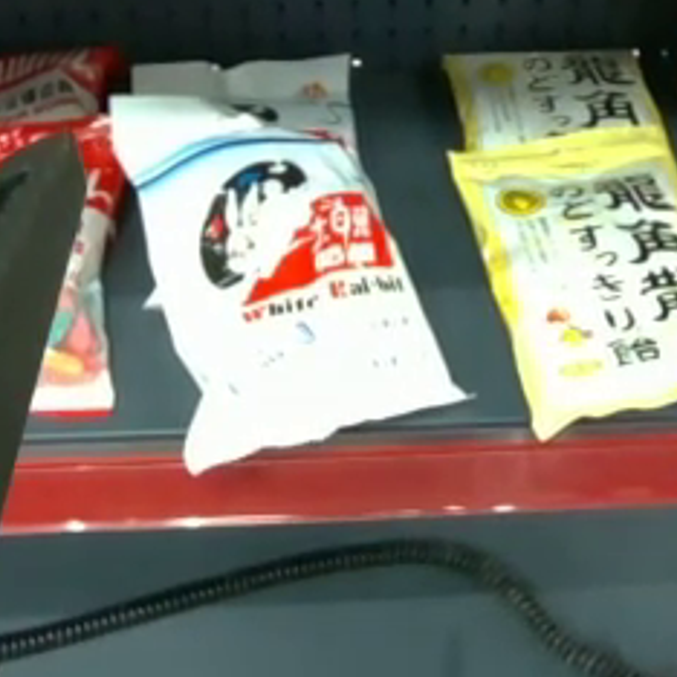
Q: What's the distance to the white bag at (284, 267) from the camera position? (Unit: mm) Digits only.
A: 469
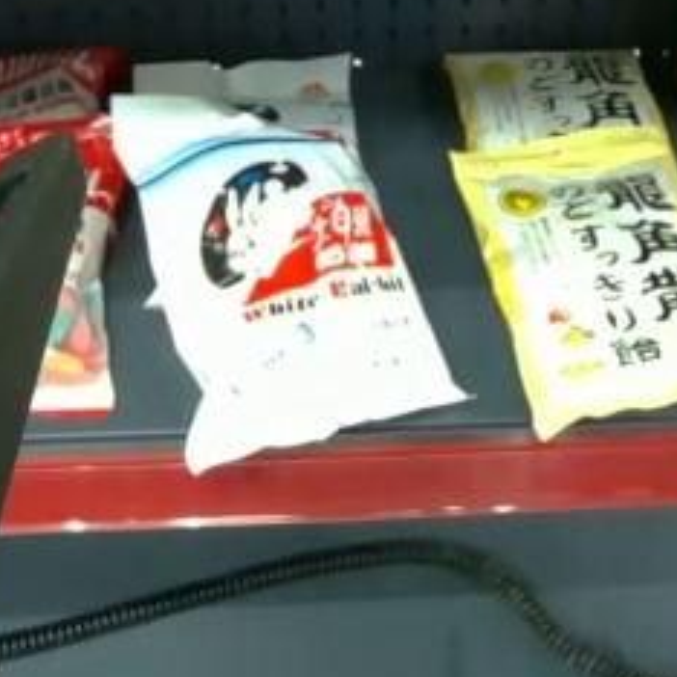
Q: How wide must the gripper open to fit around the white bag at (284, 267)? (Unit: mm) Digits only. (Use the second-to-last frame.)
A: 117
